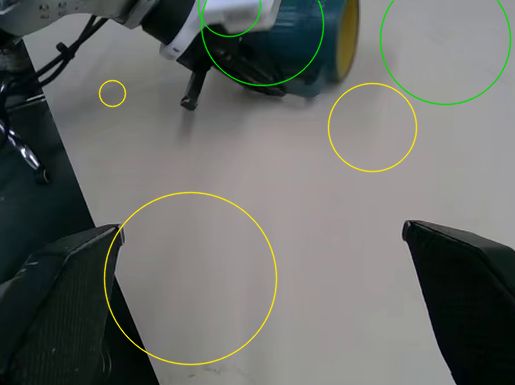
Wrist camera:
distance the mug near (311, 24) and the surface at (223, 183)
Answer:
roughly 15.3 cm
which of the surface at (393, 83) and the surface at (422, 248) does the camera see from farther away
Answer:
the surface at (393, 83)
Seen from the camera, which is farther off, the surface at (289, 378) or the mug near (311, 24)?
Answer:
the mug near (311, 24)
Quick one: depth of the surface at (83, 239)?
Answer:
roughly 8.5 cm
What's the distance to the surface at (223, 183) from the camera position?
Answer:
roughly 35.0 cm
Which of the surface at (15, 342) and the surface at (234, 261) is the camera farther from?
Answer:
the surface at (234, 261)
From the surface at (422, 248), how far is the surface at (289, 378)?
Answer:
roughly 18.3 cm
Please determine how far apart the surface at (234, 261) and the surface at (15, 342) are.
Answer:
roughly 24.9 cm
